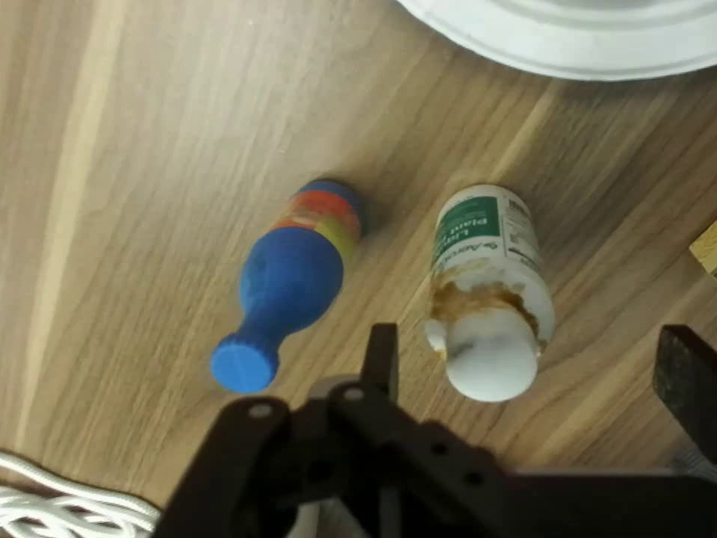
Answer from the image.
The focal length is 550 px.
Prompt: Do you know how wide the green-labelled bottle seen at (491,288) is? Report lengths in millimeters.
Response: 39 millimetres

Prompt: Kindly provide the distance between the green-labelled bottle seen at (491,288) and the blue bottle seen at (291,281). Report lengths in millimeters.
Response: 62 millimetres

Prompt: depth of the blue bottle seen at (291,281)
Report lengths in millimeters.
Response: 170 millimetres

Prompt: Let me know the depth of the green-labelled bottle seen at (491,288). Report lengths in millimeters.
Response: 166 millimetres

